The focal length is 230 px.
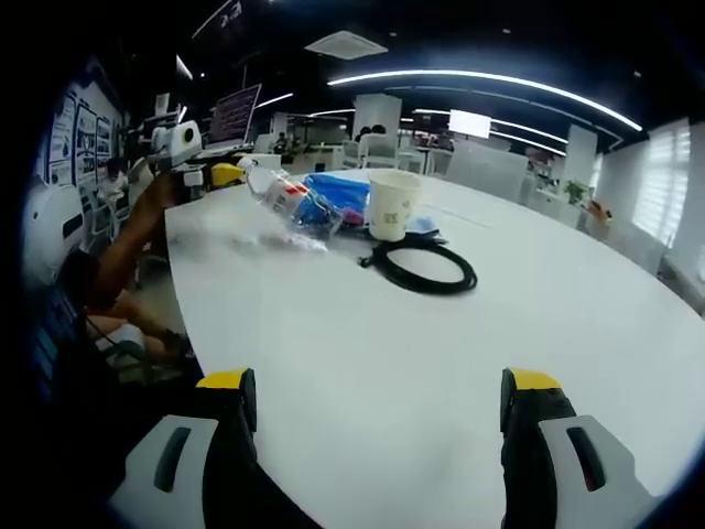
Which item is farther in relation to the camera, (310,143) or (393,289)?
(310,143)

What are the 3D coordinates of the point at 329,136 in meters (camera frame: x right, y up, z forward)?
(-0.967, 3.077, 4.716)

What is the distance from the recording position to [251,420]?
2.76 inches

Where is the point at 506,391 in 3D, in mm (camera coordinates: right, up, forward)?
(63, -58, 87)

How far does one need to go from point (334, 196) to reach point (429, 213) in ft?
0.88

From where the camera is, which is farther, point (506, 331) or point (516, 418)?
point (506, 331)

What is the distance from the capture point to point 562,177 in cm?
348.6

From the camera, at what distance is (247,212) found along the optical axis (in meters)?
0.45

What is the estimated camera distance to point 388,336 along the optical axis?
0.20 meters

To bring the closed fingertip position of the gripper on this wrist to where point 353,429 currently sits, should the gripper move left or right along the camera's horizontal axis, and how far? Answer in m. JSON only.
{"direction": "left", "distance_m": 0.023}

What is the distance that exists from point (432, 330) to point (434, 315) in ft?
0.07

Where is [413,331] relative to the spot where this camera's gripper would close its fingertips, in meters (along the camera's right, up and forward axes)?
(0.027, -0.001, 0.080)

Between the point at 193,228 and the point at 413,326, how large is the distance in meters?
0.43

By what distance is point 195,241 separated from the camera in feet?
1.01

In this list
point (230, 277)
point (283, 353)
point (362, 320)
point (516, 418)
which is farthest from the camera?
point (230, 277)

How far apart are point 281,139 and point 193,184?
5651 mm

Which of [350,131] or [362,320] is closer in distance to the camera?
[362,320]

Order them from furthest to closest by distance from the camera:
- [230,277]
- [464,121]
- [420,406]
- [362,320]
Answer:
[464,121]
[230,277]
[362,320]
[420,406]

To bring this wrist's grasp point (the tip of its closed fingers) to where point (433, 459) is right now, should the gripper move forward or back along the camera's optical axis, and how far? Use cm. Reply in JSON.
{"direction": "back", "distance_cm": 2.2}

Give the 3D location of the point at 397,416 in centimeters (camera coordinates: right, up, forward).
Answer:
(1.7, -9.7, 13.4)

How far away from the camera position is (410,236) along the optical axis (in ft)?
1.16

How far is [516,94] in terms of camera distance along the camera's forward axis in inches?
108.94

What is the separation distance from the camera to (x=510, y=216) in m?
0.71

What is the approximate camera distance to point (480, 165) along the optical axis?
1.08m

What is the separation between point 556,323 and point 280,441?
32.1cm

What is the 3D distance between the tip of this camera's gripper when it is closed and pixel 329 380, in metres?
0.06

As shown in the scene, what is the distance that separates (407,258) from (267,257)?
0.628 ft
